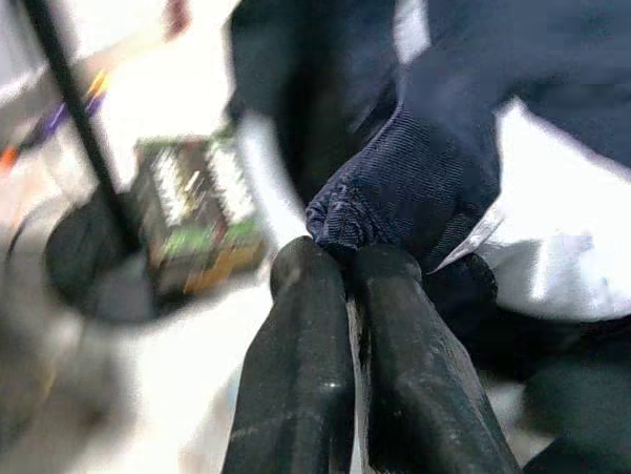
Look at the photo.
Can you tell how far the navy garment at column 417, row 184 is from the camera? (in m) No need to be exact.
0.10 m
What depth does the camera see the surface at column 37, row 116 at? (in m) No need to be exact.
0.90 m
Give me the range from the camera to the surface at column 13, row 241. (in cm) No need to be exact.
81 cm
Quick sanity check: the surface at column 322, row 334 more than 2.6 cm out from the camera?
yep
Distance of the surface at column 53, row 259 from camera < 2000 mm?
yep
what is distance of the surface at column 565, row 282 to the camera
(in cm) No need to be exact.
14 cm
